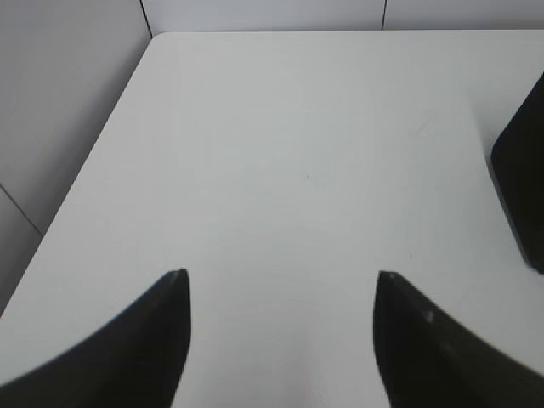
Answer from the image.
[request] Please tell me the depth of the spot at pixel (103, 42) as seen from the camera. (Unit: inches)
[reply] 23.1 inches.
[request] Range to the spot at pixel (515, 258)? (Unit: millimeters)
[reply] 394 millimeters.
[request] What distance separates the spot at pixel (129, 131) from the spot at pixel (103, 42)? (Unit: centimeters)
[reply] 14.6 centimeters.
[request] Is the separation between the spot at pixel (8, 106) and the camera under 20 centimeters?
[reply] No.
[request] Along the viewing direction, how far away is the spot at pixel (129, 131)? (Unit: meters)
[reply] 0.543 meters.
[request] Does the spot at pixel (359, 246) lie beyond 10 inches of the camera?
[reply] Yes.
